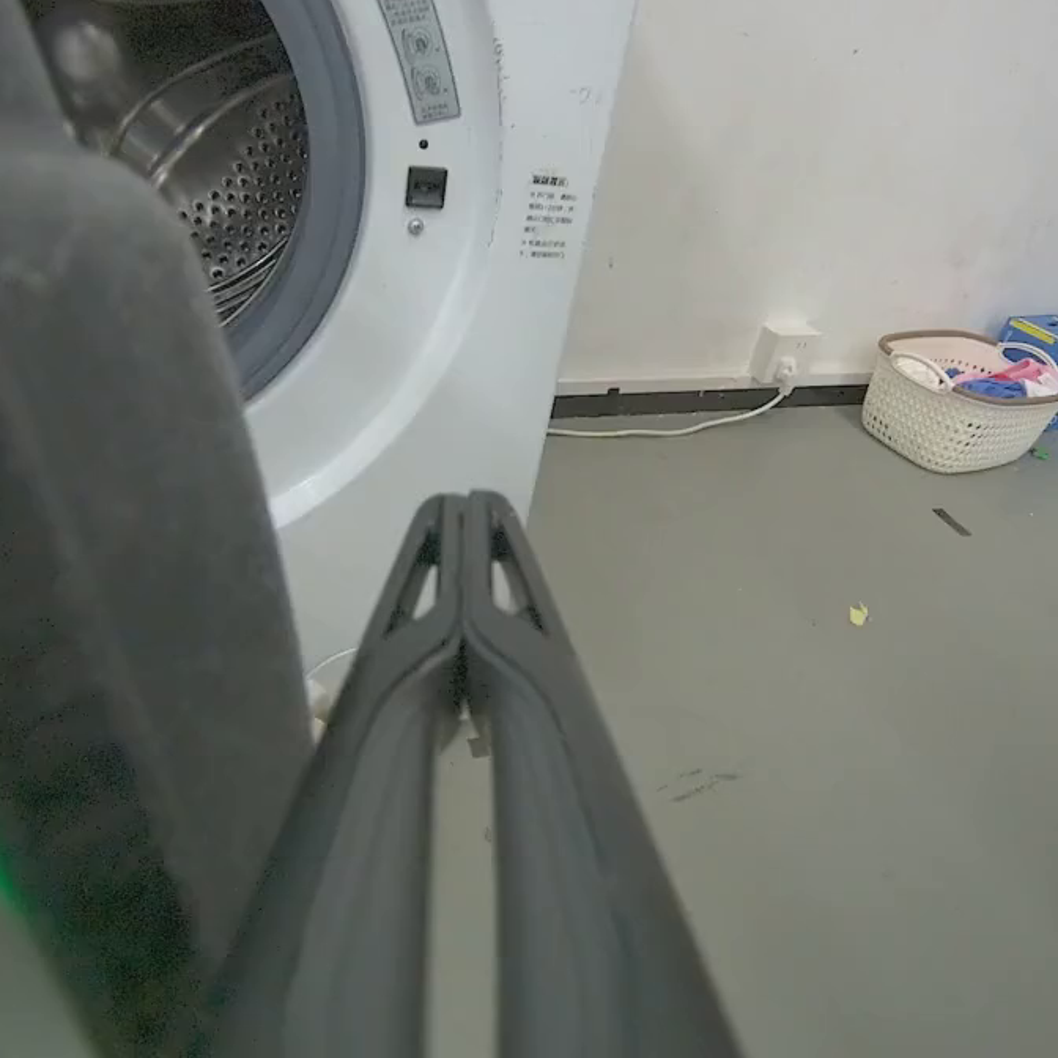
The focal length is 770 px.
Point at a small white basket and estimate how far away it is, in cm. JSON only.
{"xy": [956, 430], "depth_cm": 116.8}
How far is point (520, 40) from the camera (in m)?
0.373
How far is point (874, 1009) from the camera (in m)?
0.545
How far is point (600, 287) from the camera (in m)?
1.092
